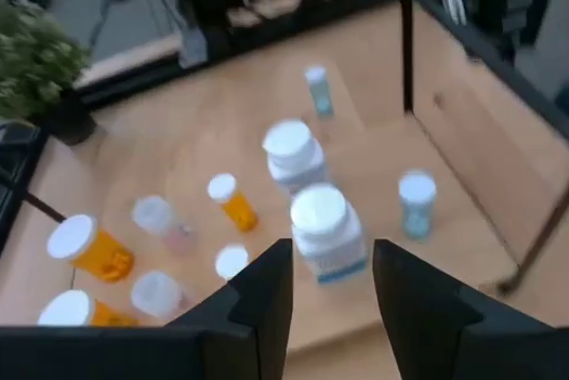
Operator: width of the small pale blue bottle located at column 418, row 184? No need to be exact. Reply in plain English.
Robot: From the image, the width of the small pale blue bottle located at column 418, row 184 is estimated at 2 cm.
